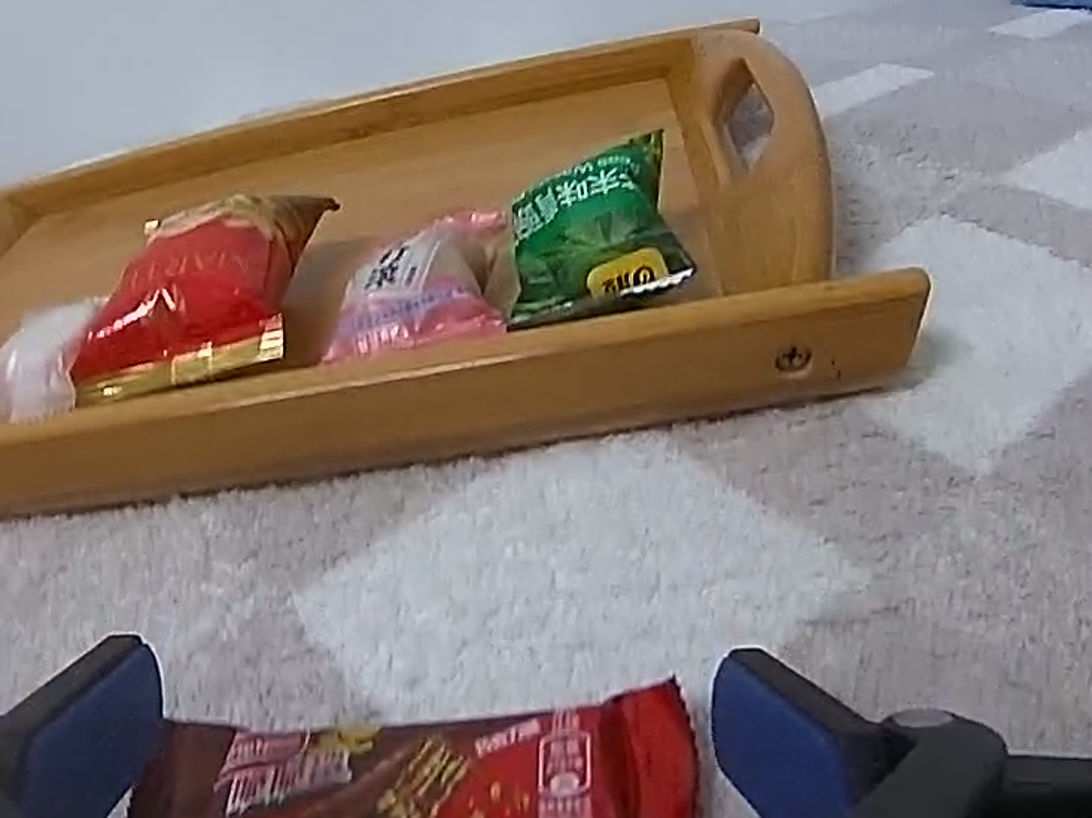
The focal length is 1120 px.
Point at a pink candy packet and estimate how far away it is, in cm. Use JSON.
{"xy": [432, 282], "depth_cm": 26.8}
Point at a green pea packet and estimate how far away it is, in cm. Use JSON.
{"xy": [589, 234], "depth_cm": 26.9}
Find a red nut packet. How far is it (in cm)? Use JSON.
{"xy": [556, 793], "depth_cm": 15.9}
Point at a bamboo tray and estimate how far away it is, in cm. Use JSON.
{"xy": [763, 316], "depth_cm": 22.7}
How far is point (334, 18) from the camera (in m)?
0.681
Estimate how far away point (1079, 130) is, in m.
0.342
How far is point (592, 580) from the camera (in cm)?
21.6
